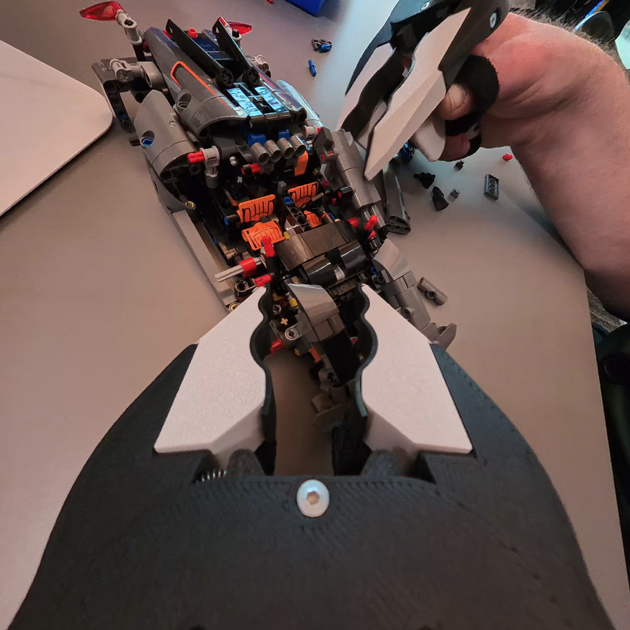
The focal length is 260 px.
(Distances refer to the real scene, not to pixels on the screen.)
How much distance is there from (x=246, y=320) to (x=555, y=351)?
0.881 ft

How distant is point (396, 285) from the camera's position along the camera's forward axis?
0.493 feet

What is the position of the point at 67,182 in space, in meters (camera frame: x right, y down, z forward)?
(-0.152, -0.081, 0.163)

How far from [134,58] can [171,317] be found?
0.168 metres

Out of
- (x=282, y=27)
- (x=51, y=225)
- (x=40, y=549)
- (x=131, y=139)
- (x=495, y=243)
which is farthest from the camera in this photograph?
(x=282, y=27)

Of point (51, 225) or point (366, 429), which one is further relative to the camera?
point (51, 225)

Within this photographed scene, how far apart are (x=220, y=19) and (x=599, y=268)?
0.396 metres

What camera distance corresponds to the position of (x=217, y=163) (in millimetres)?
141

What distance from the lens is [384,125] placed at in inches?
6.34

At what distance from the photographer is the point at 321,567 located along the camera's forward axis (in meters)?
0.041

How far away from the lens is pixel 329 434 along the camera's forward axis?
154 mm

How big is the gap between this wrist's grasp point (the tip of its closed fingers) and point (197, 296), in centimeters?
7.2

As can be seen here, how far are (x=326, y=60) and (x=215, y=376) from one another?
0.366 meters

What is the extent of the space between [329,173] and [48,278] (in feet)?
0.555

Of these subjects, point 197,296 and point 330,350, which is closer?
point 330,350

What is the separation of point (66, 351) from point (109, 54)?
0.780ft

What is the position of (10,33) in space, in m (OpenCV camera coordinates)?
(-0.217, -0.201, 0.189)

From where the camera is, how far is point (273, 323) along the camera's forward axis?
14.6cm

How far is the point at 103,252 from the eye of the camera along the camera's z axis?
0.506ft

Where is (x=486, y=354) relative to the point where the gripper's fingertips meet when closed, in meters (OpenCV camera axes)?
(0.134, 0.046, 0.055)

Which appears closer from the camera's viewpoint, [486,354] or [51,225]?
[51,225]

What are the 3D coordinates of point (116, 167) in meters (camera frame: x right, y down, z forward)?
(-0.131, -0.098, 0.175)

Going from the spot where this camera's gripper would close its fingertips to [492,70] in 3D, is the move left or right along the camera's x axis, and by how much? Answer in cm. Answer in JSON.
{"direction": "right", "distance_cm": 11.1}

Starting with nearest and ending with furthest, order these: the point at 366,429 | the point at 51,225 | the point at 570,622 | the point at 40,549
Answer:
the point at 570,622 → the point at 366,429 → the point at 40,549 → the point at 51,225

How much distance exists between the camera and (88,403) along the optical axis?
5.02 inches

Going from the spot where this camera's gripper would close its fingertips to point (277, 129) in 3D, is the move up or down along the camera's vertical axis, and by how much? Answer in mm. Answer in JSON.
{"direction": "up", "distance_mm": 90}

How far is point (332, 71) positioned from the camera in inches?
11.21
